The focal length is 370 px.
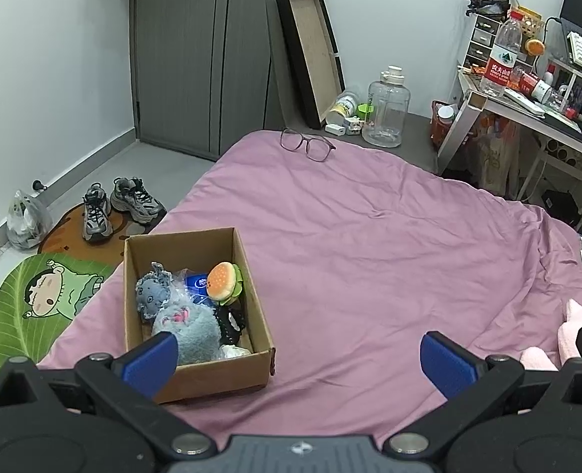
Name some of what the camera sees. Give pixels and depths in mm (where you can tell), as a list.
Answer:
- cardboard box (257, 309): 399 mm
- green mat (44, 297): 946 mm
- fluffy blue plush (197, 330): 389 mm
- burger plush (224, 281): 443 mm
- purple bedspread (364, 262): 583 mm
- pink pig plush (576, 327)

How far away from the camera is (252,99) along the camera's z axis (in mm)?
1403

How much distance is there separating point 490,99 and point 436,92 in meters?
0.485

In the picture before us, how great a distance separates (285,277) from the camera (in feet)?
1.794

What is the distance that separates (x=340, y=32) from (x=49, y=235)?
4.098 feet

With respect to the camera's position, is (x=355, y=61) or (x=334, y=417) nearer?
(x=334, y=417)

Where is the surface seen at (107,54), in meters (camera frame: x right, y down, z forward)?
(-0.786, -0.781, 1.316)

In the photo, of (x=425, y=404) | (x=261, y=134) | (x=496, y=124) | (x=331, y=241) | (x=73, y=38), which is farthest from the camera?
(x=73, y=38)

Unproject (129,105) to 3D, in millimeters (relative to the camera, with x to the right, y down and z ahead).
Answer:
(-774, -628, 1583)

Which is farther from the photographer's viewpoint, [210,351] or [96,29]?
[96,29]

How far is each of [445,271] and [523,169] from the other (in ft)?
2.353

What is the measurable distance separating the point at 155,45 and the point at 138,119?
0.403 meters

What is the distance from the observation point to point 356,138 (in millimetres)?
991

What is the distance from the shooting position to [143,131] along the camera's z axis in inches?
66.56

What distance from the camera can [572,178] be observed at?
1074mm

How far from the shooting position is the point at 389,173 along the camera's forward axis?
2.571 ft

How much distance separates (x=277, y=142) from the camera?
0.836 meters

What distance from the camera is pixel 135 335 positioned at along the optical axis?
37.7cm
